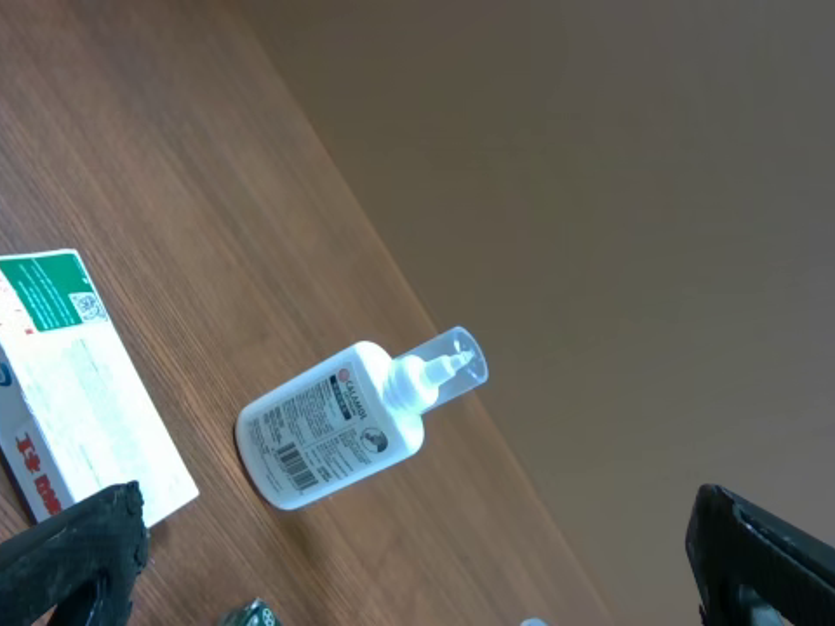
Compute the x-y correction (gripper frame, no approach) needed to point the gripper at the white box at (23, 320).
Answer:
To center the white box at (23, 320) on the tool axis, the gripper moves 15 cm left and 2 cm down.
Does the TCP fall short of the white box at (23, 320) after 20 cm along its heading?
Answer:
nope
